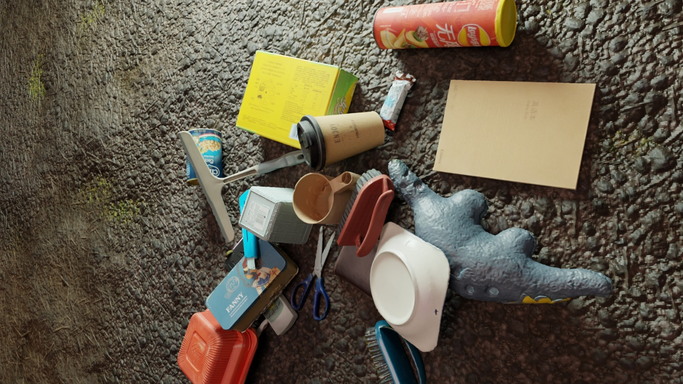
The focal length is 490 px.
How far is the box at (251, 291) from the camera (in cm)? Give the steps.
Edge pixels: (283, 251), (217, 321)
Real span across the view ~ 18.0 cm
Span in the image = sqrt((283 - 217)**2 + (321 - 251)**2) = 96 px
Distance = focal length * real span / span in the image = 490 * 18.0 / 96 = 91.9 cm
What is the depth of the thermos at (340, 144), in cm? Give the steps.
Edge pixels: (301, 146), (382, 119)
Real span across the view ~ 14.2 cm
Span in the image = sqrt((382 - 301)**2 + (146 - 119)**2) = 85 px
Distance = focal length * real span / span in the image = 490 * 14.2 / 85 = 81.9 cm
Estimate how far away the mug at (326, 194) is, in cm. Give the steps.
Edge pixels: (292, 195), (351, 195)
Real span across the view ~ 9.9 cm
Span in the image = 351 - 292 = 59 px
Distance = focal length * real span / span in the image = 490 * 9.9 / 59 = 82.2 cm
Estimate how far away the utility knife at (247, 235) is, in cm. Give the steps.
Edge pixels: (245, 191), (253, 269)
Real span across the view ~ 14.8 cm
Span in the image = sqrt((253 - 245)**2 + (269 - 191)**2) = 78 px
Distance = focal length * real span / span in the image = 490 * 14.8 / 78 = 93.0 cm
